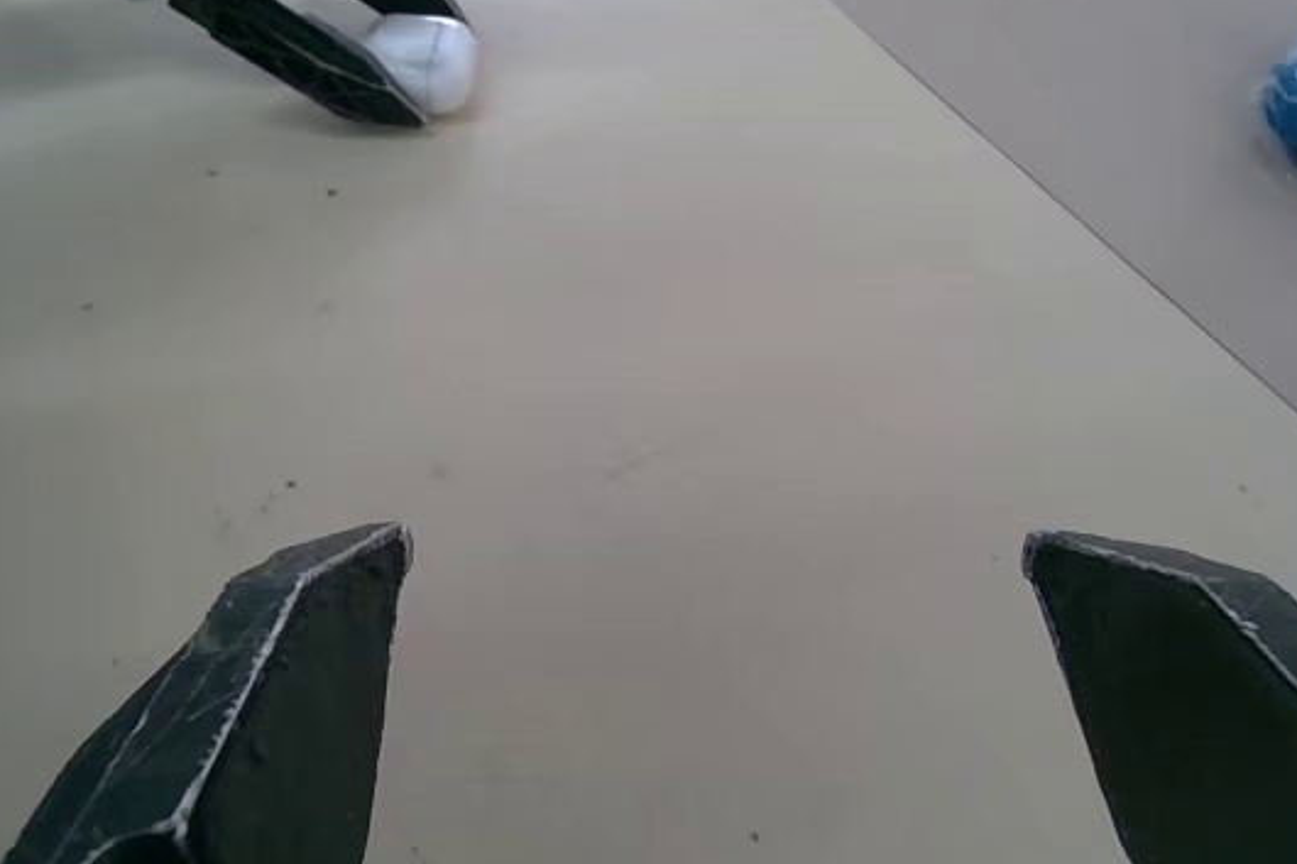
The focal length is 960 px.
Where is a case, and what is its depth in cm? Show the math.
Location: (434, 55)
Edge pixels: (398, 15), (467, 97)
Size in pixels = √((467 - 398)² + (97 - 15)²) = 107 px
Physical size ≈ 4.3 cm
Distance from the camera = focal length × physical size / size in pixels = 960 × 4.3 / 107 = 38.6 cm
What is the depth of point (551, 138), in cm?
36.2
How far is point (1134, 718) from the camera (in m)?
0.08
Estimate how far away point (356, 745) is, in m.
0.09
